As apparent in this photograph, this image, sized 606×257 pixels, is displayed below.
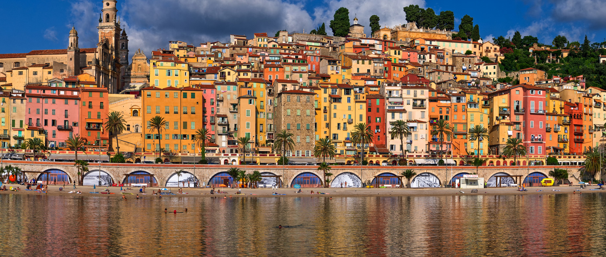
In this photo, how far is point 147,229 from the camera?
5327 centimetres

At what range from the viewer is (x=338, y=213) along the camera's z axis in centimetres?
6867

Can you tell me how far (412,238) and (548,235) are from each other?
10725 millimetres

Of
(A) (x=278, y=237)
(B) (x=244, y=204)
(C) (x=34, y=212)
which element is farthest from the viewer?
(B) (x=244, y=204)

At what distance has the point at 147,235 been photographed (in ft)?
163

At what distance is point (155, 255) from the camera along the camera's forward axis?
4063cm

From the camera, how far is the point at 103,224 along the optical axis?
186ft

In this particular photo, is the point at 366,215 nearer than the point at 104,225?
No

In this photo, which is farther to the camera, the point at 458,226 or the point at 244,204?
the point at 244,204

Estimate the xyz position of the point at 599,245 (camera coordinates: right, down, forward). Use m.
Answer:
(20.19, 7.99, 46.93)

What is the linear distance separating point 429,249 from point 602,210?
36.0 m

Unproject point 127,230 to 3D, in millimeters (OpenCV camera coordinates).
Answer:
(-13584, 7924, 52458)

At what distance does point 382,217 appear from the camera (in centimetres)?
6470

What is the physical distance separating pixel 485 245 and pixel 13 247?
31.4 meters

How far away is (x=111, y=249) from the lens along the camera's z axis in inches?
1707

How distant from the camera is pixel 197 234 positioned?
50498 mm

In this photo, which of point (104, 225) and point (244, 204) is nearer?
point (104, 225)

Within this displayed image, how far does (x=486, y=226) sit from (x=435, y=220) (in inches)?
233

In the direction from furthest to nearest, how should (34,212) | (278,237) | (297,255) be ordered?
1. (34,212)
2. (278,237)
3. (297,255)

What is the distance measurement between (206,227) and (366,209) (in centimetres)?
2281

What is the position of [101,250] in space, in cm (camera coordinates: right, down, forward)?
(-1278, 774, 4301)

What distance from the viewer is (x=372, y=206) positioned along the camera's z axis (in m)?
76.2

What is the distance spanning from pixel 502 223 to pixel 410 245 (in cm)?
1711
